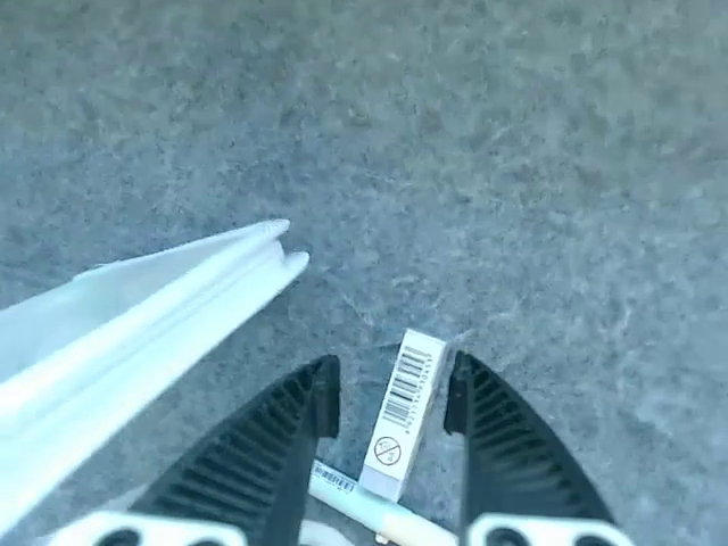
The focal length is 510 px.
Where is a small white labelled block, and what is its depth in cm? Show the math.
Location: (400, 424)
Endpoints: (378, 495), (427, 335)
Size in pixels = sqrt((427 - 378)^2 + (495 - 335)^2) = 167 px
True size ≈ 5.9 cm
Depth = focal length * true size / size in pixels = 510 * 5.9 / 167 = 18.0 cm
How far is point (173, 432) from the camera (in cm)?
22.6
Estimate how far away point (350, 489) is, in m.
0.193
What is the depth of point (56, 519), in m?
0.239
